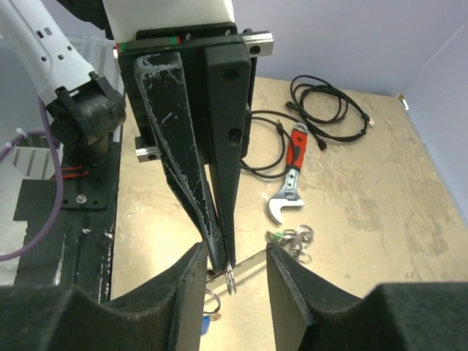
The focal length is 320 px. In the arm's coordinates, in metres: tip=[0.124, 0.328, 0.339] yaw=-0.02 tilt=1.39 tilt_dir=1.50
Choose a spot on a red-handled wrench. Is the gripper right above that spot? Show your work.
Red-handled wrench: pixel (286, 199)
Where the gripper would land: (216, 264)
Error right in the image ≈ 0.178 m
Error up in the image ≈ 0.218 m
Image right, in the arm's axes = (cos(yaw), sin(yaw)) = (cos(-0.02), sin(-0.02)) = (1.000, -0.020)
Image up, in the arm's axes = (-sin(yaw), cos(yaw)) = (0.020, 1.000)
Move = error right × image right + error up × image up = 0.178 × (1.000, -0.020) + 0.218 × (0.020, 1.000) = (0.182, 0.214) m
New position = tip + move = (0.124, 0.328) + (0.182, 0.214) = (0.306, 0.542) m
Length of the move = √(0.182² + 0.214²) = 0.281 m
Lined up (within 0.02 m)? 0.281 ≥ 0.02, so no
